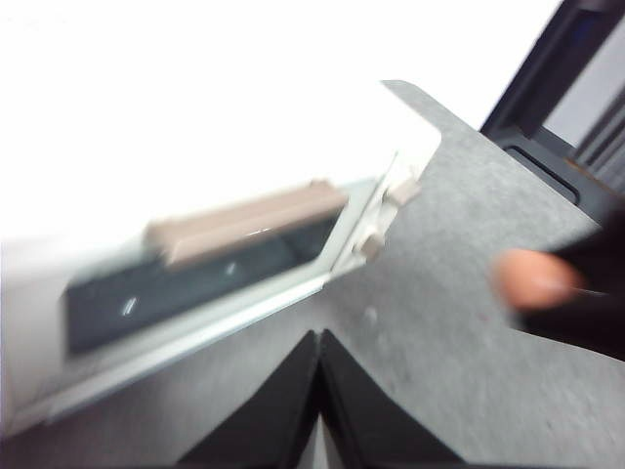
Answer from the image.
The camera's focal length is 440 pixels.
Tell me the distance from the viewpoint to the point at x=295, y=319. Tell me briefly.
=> 46 cm or so.
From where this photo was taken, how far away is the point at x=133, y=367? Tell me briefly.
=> 34 cm or so.
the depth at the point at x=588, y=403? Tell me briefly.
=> 52 cm.
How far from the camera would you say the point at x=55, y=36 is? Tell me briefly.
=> Maybe 31 cm.
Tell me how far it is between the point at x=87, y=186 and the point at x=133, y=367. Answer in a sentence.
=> It comes to 18 cm.
